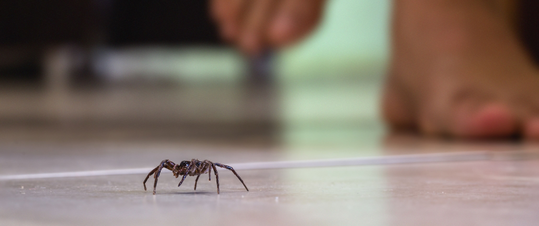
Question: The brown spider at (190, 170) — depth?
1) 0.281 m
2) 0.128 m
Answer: 1

